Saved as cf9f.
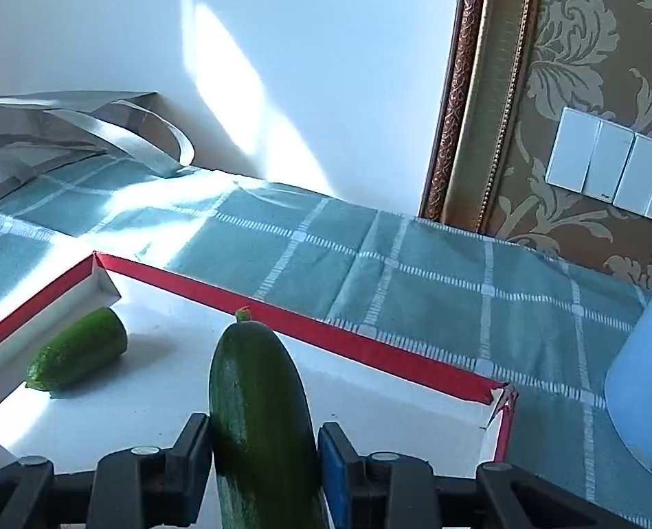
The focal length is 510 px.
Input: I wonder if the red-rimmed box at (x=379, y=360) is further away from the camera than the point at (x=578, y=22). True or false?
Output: False.
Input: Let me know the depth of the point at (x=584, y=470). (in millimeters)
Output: From the viewpoint of this photo, the point at (x=584, y=470) is 288 millimeters away.
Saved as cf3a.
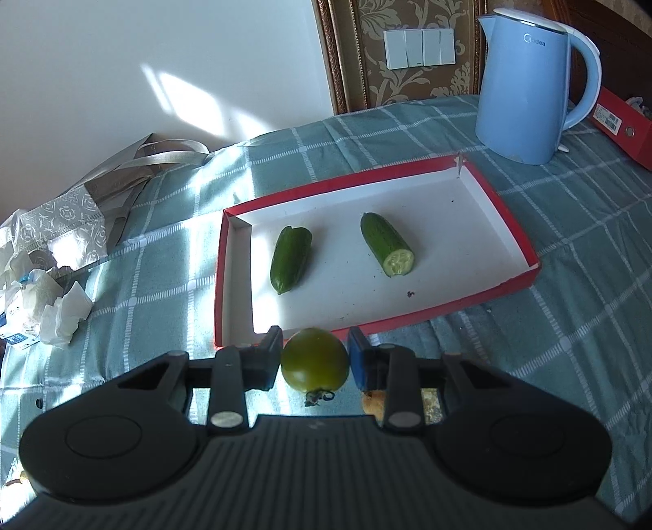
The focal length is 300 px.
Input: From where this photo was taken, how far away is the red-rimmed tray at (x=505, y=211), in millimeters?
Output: In this image, the depth of the red-rimmed tray at (x=505, y=211) is roughly 279 millimeters.
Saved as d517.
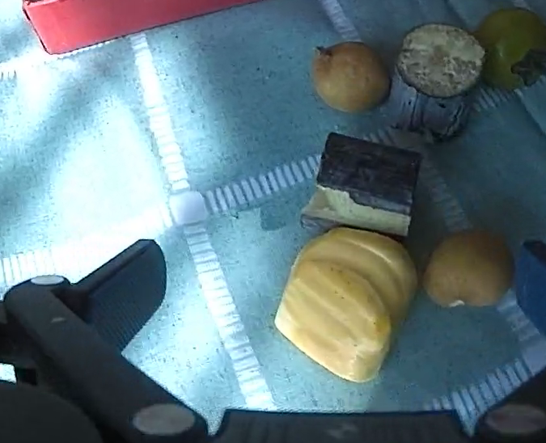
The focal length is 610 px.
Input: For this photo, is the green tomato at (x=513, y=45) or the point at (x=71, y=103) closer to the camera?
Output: Of the green tomato at (x=513, y=45) and the point at (x=71, y=103), nearest the camera position is the green tomato at (x=513, y=45).
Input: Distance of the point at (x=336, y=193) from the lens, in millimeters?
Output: The distance between the camera and the point at (x=336, y=193) comes out to 193 millimeters.
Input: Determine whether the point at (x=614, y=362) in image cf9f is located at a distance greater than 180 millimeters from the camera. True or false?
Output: True.
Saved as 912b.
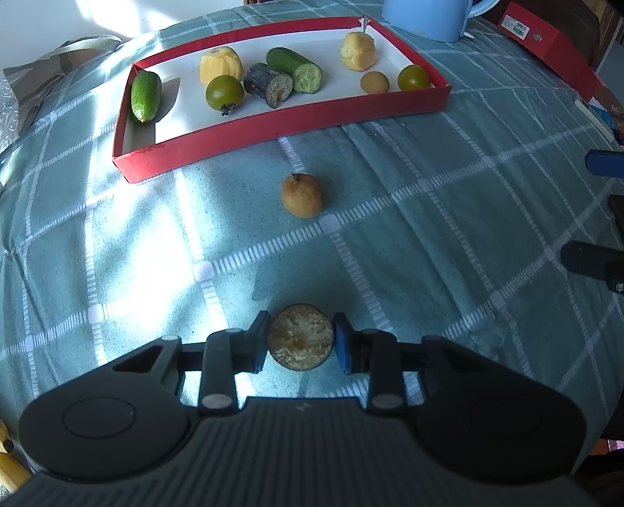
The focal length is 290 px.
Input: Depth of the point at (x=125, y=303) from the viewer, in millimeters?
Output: The distance from the camera to the point at (x=125, y=303) is 169 millimeters.
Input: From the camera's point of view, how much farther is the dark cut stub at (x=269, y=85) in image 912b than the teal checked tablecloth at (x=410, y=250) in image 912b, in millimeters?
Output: The depth gap between the teal checked tablecloth at (x=410, y=250) in image 912b and the farther dark cut stub at (x=269, y=85) in image 912b is 32 millimeters.
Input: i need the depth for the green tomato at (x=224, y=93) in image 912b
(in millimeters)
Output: The distance between the lens and the green tomato at (x=224, y=93) in image 912b is 222 millimeters.
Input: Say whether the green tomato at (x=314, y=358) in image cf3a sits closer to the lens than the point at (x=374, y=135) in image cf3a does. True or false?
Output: True.
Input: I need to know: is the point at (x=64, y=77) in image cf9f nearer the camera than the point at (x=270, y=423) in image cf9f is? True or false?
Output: False.
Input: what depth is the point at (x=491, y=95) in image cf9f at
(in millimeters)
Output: The z-distance from the camera to the point at (x=491, y=95) in image cf9f is 502 millimeters.
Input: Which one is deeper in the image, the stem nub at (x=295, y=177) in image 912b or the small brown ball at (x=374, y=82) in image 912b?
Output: In terms of distance to the camera, between the small brown ball at (x=374, y=82) in image 912b and the stem nub at (x=295, y=177) in image 912b the larger belongs to the small brown ball.
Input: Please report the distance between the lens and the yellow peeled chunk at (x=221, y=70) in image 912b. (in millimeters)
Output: The yellow peeled chunk at (x=221, y=70) in image 912b sits 242 millimeters from the camera.
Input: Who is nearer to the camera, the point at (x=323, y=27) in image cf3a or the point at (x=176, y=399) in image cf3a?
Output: The point at (x=323, y=27) in image cf3a and the point at (x=176, y=399) in image cf3a differ in depth, and the closer of them is the point at (x=176, y=399) in image cf3a.
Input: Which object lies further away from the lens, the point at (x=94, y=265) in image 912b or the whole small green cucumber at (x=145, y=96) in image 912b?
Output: Depth comparison of the point at (x=94, y=265) in image 912b and the whole small green cucumber at (x=145, y=96) in image 912b: the farther is the whole small green cucumber at (x=145, y=96) in image 912b.
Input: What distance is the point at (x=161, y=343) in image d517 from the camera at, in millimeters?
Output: Measured from the camera, the point at (x=161, y=343) in image d517 is 205 millimeters away.
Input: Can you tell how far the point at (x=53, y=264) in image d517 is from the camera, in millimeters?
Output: The point at (x=53, y=264) in image d517 lies at roughly 220 millimeters from the camera.
